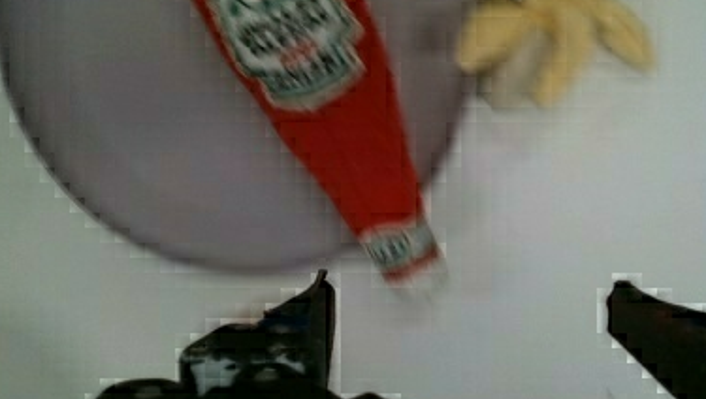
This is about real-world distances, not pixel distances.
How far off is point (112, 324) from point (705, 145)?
1.061 feet

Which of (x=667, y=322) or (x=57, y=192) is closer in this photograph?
(x=667, y=322)

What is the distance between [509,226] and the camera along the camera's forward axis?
11.81 inches

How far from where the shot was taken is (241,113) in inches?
12.24

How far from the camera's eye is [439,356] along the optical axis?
28.9 cm

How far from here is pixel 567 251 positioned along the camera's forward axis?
299 mm

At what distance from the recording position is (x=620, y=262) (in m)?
0.299

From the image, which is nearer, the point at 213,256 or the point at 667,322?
the point at 667,322

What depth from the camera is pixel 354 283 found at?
0.981ft

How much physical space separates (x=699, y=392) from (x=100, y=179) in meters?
0.281

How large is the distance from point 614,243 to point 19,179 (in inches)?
12.41

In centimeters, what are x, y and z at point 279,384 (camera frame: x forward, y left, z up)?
(9.9, 1.2, -3.1)

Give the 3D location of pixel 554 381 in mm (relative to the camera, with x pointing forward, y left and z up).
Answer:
(291, -100, -90)

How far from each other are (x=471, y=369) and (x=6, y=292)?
242mm

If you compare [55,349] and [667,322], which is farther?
[55,349]

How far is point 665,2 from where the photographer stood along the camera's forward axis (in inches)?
12.59

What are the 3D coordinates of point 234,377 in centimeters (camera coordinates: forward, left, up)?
(10.7, 2.2, -3.3)

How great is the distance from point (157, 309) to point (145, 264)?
2.4 cm

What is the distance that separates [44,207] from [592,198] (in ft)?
0.947

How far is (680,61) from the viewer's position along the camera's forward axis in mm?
314

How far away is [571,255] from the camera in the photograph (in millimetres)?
298
